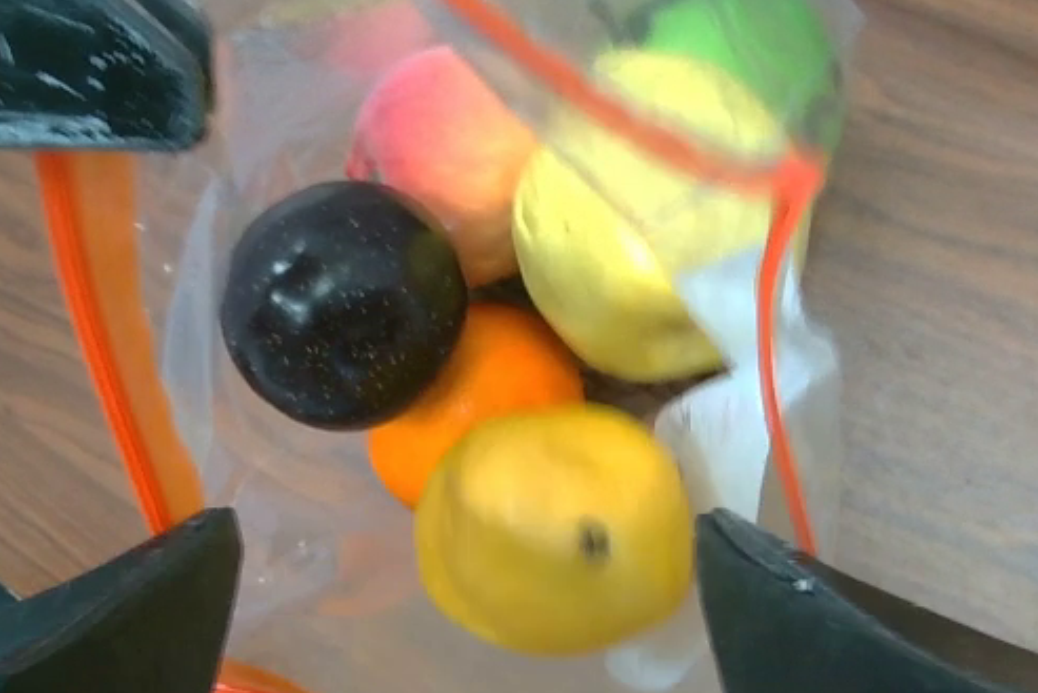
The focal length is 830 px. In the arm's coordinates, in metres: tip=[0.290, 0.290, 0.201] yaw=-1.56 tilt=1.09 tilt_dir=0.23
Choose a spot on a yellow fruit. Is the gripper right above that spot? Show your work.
Yellow fruit: at (552, 519)
Going straight down, the gripper lands at: (519, 532)
Gap right in the image ≈ 0.007 m
Gap up in the image ≈ 0.003 m
Image right, in the arm's axes = (cos(yaw), sin(yaw)) = (cos(-1.56), sin(-1.56)) = (0.011, -1.000)
Image up, in the arm's axes = (-sin(yaw), cos(yaw)) = (1.000, 0.011)
Move = gap right × image right + gap up × image up = 0.007 × (0.011, -1.000) + 0.003 × (1.000, 0.011) = (0.003, -0.007) m
New position = tip + move = (0.290, 0.290) + (0.003, -0.007) = (0.293, 0.283) m
Length of the move = √(0.003² + (-0.007)²) = 0.008 m
Lined up (within 0.02 m)? 0.008 < 0.02, so yes
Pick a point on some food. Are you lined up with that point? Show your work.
Food: at (342, 308)
Going straight down, the gripper lands at: (519, 532)
Gap right in the image ≈ -0.044 m
Gap up in the image ≈ 0.055 m
Image right, in the arm's axes = (cos(yaw), sin(yaw)) = (cos(-1.56), sin(-1.56)) = (0.011, -1.000)
Image up, in the arm's axes = (-sin(yaw), cos(yaw)) = (1.000, 0.011)
Move = gap right × image right + gap up × image up = -0.044 × (0.011, -1.000) + 0.055 × (1.000, 0.011) = (0.055, 0.045) m
New position = tip + move = (0.290, 0.290) + (0.055, 0.045) = (0.345, 0.335) m
Length of the move = √(0.055² + 0.045²) = 0.071 m
Lined up (within 0.02 m)? 0.071 ≥ 0.02, so no
